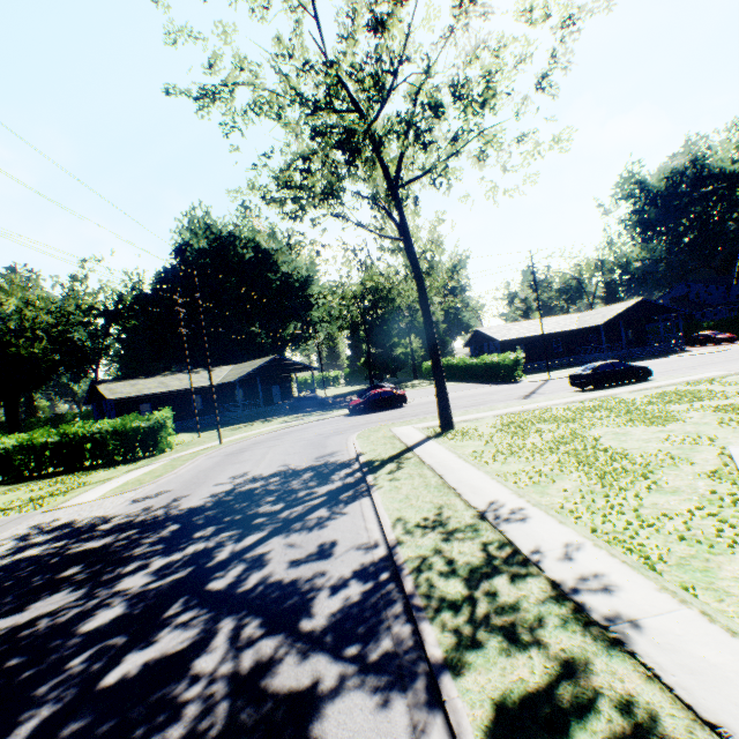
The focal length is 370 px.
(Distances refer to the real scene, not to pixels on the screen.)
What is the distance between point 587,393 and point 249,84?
74.9 feet

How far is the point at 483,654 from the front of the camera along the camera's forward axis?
4328mm

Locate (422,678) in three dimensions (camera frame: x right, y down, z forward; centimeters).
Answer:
(61, 357, 427)

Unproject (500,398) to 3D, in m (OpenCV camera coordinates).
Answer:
(9.28, 2.09, 26.17)

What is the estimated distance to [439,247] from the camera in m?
18.8

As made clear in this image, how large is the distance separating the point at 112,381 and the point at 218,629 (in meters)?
41.2

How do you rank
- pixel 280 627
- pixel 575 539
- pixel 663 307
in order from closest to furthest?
1. pixel 280 627
2. pixel 575 539
3. pixel 663 307

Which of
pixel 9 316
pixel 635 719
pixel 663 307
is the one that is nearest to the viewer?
pixel 635 719

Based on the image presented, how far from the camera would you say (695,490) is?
782 centimetres

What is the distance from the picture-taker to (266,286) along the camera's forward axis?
60.1 metres

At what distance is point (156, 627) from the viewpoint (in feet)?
19.6

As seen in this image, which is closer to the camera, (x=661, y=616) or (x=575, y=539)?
(x=661, y=616)

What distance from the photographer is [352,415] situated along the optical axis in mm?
30219

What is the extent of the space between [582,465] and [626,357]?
1724 inches

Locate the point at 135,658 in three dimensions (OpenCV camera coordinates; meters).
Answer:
(-3.36, 4.15, 5.30)

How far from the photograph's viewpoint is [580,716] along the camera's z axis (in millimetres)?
3451

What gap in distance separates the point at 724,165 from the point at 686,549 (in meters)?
87.8

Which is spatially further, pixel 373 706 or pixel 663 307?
pixel 663 307

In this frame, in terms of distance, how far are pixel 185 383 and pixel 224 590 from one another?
37.7 metres

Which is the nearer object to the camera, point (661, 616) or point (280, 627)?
point (661, 616)

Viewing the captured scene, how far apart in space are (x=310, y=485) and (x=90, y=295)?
49.2m

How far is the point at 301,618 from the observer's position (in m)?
5.65

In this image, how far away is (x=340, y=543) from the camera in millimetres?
7949
